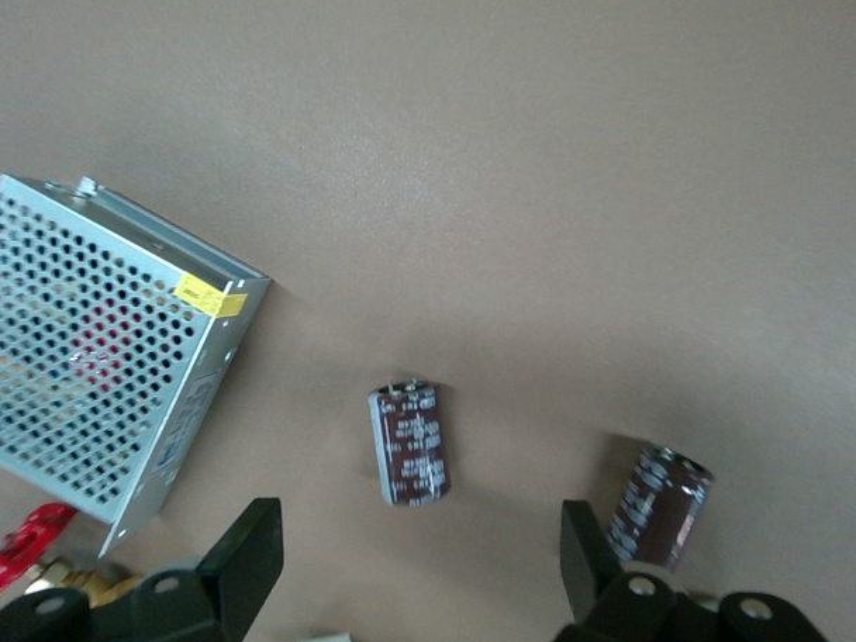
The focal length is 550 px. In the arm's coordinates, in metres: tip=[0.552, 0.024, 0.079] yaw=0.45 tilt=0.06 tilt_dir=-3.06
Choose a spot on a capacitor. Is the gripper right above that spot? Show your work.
Capacitor: pixel (414, 477)
Going straight down, the gripper lands at: (439, 467)
Gap right in the image ≈ -0.010 m
Gap up in the image ≈ -0.004 m
Image right, in the arm's axes = (cos(yaw), sin(yaw)) = (cos(0.45), sin(0.45)) = (0.900, 0.435)
Image up, in the arm's axes = (-sin(yaw), cos(yaw)) = (-0.435, 0.900)
Move = gap right × image right + gap up × image up = -0.010 × (0.900, 0.435) + (-0.004) × (-0.435, 0.900) = (-0.007, -0.008) m
Goal = tip + move = (0.552, 0.024) + (-0.007, -0.008) = (0.545, 0.016) m
Distance to move = √((-0.007)² + (-0.008)²) = 0.011 m
Lined up (within 0.02 m)? 0.011 < 0.02, so yes
